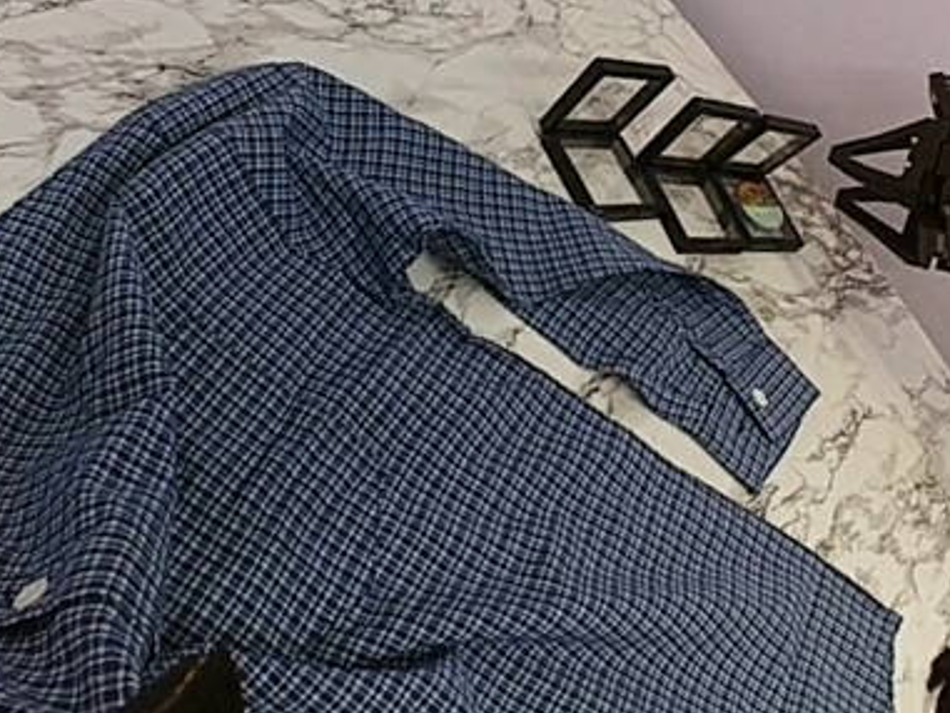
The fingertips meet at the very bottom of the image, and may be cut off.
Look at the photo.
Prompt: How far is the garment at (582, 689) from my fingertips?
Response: 0.257m

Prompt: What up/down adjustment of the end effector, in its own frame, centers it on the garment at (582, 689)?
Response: 0.204m down

